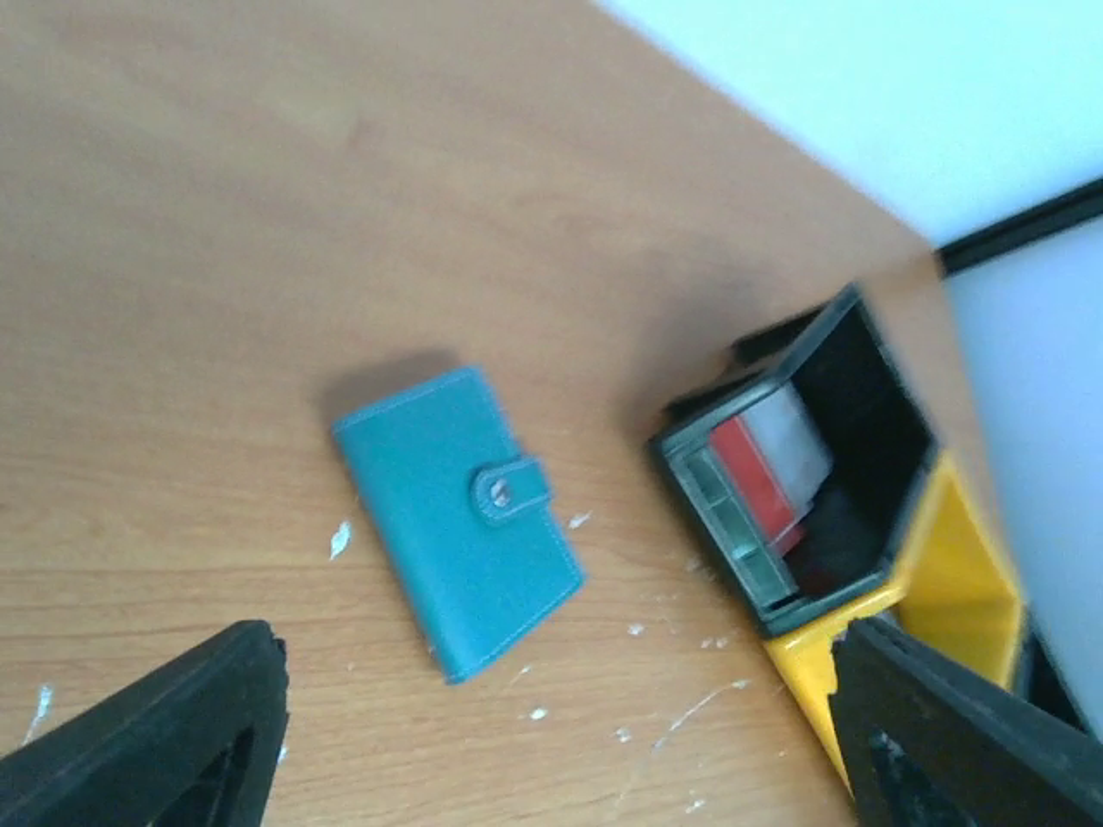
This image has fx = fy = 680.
The blue card holder at pixel 454,495 is how far from the red credit card at pixel 733,443? Tell me briefly.

Just about 18.1 centimetres.

i need the depth for the red credit card
Answer in a sentence.

It's roughly 37.3 centimetres from the lens.

Say the depth of the blue card holder. Answer in a sentence.

It's roughly 25.7 centimetres from the lens.

Next: overall length of the blue card holder. Tell me briefly.

About 10.3 centimetres.

